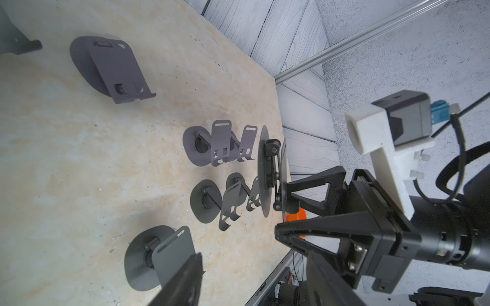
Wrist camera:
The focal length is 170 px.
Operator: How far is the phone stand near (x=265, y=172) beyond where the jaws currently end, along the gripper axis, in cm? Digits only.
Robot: 9.4
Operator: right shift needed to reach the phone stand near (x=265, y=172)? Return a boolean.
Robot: True
